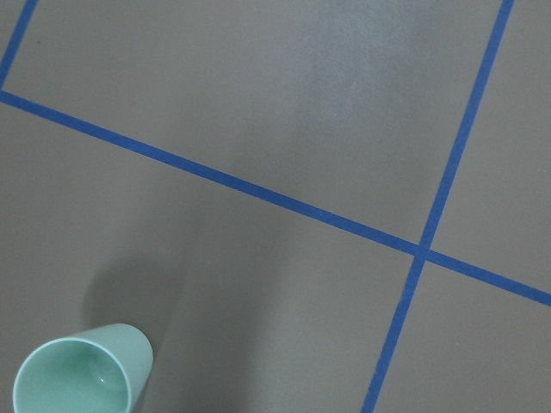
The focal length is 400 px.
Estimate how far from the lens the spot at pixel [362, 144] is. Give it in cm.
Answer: 35.5 centimeters
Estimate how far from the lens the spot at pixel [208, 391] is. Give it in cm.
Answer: 34.3 centimeters
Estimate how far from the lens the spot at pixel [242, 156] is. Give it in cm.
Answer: 35.8 centimeters
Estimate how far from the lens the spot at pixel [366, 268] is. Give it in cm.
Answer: 34.8 centimeters
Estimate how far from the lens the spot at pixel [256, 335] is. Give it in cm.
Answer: 34.6 centimeters
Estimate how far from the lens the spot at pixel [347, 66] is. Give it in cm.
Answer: 36.1 centimeters
